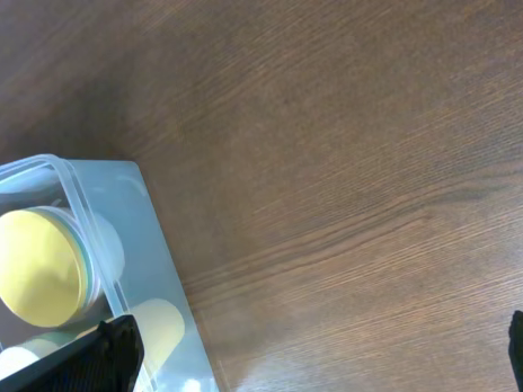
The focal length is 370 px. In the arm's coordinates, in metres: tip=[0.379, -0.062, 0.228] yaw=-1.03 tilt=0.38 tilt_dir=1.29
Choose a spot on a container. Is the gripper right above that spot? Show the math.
Container: pixel (92, 190)
Where the gripper would land: (389, 202)
Error right in the picture ~ -0.244 m
Error up in the picture ~ 0.009 m
Picture right, in the arm's axes = (cos(yaw), sin(yaw)) = (cos(-1.03), sin(-1.03)) = (0.515, -0.857)
Picture up, in the arm's axes = (-sin(yaw), cos(yaw)) = (0.857, 0.515)
Move = error right * picture right + error up * picture up = -0.244 * (0.515, -0.857) + 0.009 * (0.857, 0.515) = (-0.118, 0.214) m
Goal = tip + move = (0.379, -0.062) + (-0.118, 0.214) = (0.261, 0.152) m
Distance to move = sqrt((-0.118)**2 + 0.214**2) = 0.244 m
Lined up (within 0.02 m)? 0.244 >= 0.02, so no
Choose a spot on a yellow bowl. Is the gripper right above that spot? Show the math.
Yellow bowl: pixel (35, 263)
Where the gripper would land: (389, 202)
Error right in the picture ~ -0.335 m
Error up in the picture ~ -0.068 m
Picture right, in the arm's axes = (cos(yaw), sin(yaw)) = (cos(-1.03), sin(-1.03)) = (0.515, -0.857)
Picture up, in the arm's axes = (-sin(yaw), cos(yaw)) = (0.857, 0.515)
Move = error right * picture right + error up * picture up = -0.335 * (0.515, -0.857) + (-0.068) * (0.857, 0.515) = (-0.231, 0.252) m
Goal = tip + move = (0.379, -0.062) + (-0.231, 0.252) = (0.148, 0.190) m
Distance to move = sqrt((-0.231)**2 + 0.252**2) = 0.342 m
Lined up (within 0.02 m)? 0.342 >= 0.02, so no
